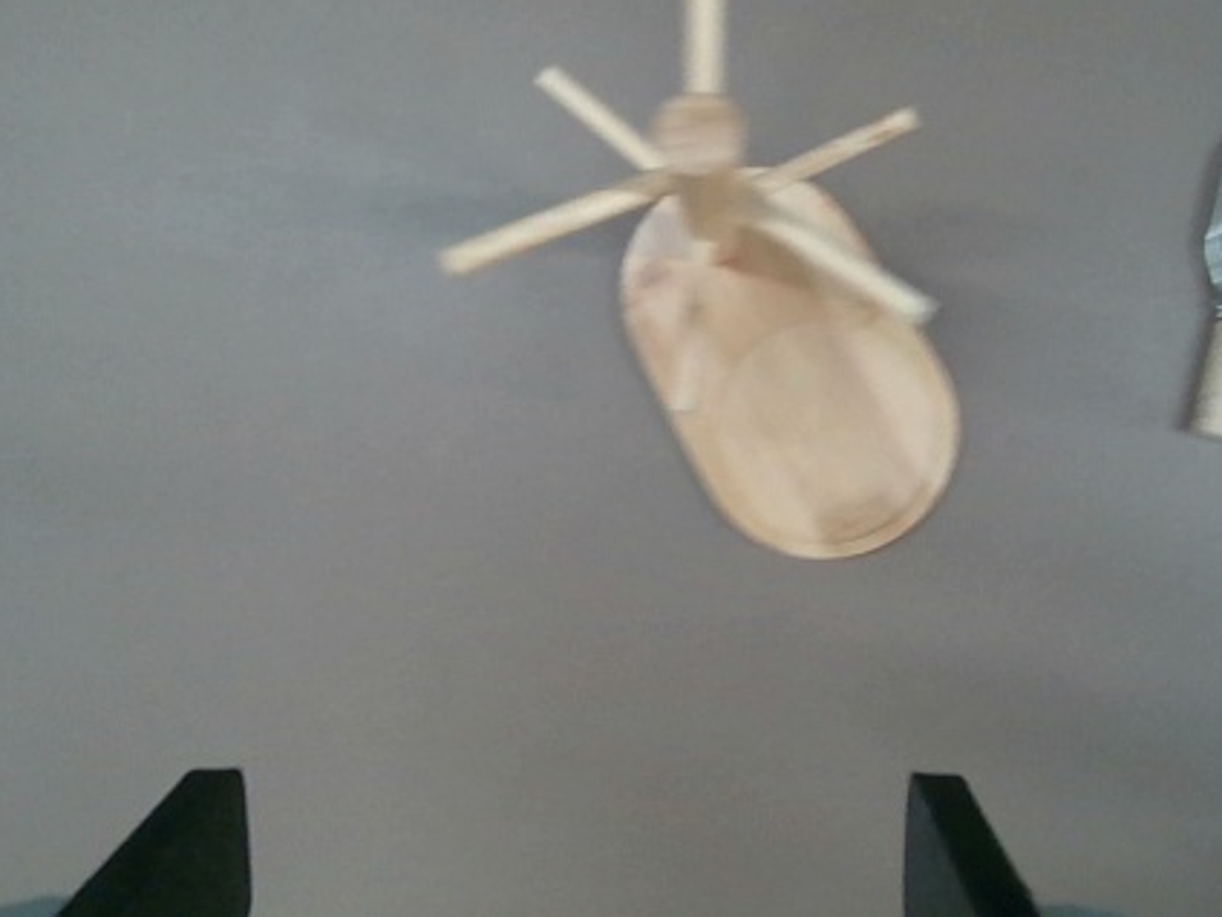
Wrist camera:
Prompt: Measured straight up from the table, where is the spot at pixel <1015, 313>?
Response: Its height is 0.0 in.

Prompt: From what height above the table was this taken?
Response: The camera is at 24.0 in.

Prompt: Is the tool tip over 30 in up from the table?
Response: no

